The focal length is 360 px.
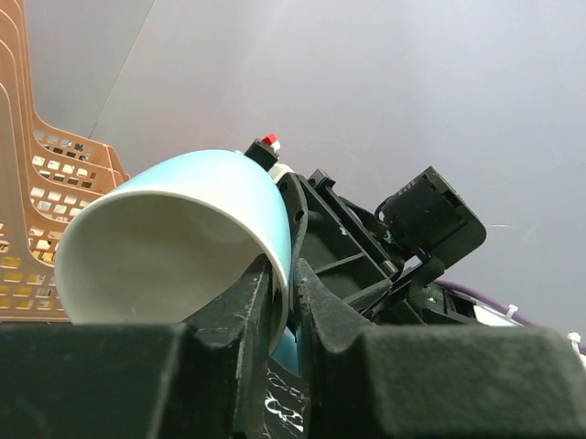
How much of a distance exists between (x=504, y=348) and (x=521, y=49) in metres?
0.576

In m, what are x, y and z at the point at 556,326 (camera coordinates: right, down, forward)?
(0.401, 0.156, 0.527)

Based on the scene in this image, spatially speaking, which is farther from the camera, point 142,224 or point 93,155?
point 93,155

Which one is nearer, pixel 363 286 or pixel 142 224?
pixel 142 224

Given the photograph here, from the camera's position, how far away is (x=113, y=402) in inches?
1.19

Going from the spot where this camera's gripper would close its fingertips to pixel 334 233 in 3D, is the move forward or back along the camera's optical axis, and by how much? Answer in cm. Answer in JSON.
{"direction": "forward", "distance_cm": 7.5}

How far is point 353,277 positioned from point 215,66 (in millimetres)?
565

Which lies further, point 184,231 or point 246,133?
point 246,133

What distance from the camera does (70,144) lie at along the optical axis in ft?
2.030

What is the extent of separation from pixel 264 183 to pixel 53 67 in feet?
2.179

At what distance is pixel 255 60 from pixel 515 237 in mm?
500

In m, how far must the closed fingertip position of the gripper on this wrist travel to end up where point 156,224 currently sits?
0.064

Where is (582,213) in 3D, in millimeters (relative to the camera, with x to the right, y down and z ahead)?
(403, -12, 482)

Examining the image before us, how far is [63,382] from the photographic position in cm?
3.1

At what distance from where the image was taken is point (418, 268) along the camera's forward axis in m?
0.294

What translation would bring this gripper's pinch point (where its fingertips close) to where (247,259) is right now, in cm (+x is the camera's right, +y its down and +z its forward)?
(-1.9, 0.1, 4.3)

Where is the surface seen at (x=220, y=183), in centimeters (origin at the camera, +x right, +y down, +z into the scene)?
(-2.5, -1.4, 13.3)

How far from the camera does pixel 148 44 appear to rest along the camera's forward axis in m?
0.700

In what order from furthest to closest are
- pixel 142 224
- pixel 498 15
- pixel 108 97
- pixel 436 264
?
pixel 108 97 > pixel 498 15 > pixel 436 264 > pixel 142 224

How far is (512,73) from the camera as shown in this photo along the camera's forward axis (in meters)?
0.477

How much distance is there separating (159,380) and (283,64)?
625 mm

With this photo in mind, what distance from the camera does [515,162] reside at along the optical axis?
1.631 feet

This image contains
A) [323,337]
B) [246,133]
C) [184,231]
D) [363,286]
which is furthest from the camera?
[246,133]

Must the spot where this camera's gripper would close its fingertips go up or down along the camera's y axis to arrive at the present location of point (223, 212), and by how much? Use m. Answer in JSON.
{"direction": "up", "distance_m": 0.022}

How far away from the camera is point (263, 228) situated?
0.125 metres

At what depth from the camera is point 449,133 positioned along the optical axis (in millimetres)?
520

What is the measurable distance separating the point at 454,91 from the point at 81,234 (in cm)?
52.8
